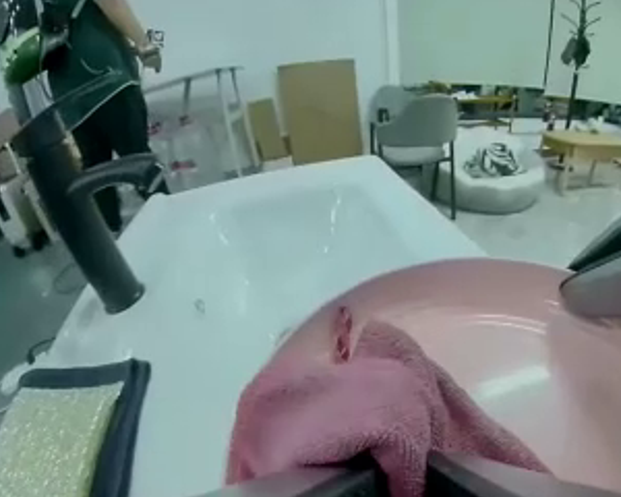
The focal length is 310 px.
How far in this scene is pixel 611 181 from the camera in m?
2.342

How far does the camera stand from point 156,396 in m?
0.200

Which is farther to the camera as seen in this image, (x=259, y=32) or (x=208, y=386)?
(x=259, y=32)

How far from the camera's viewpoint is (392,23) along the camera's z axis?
92.82 inches

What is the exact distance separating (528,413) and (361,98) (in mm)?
2890

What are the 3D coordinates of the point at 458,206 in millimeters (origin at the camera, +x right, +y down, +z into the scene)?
(1013, -326, 2052)

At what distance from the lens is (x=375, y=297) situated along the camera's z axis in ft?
0.637

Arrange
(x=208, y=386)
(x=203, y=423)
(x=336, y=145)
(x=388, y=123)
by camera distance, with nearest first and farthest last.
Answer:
(x=203, y=423)
(x=208, y=386)
(x=388, y=123)
(x=336, y=145)

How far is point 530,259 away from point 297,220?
62.88 inches

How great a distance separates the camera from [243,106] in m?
2.383

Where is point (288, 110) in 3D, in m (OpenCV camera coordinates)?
(-0.205, -1.121, 2.596)

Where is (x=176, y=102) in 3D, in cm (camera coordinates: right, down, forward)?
(-97.9, -104.5, 225.1)

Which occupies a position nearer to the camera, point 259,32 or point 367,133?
point 259,32

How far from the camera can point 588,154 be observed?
1.958 meters

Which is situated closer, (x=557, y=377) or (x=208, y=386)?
(x=557, y=377)

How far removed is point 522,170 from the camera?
6.652 feet

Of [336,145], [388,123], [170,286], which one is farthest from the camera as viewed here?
[336,145]

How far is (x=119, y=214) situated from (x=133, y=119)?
530 millimetres

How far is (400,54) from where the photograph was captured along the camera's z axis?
2.571 meters

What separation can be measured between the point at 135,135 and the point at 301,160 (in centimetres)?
146.9

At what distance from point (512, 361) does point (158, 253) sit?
14.95 inches

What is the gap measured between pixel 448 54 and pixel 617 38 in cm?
256.9

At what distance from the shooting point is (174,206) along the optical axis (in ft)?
1.680
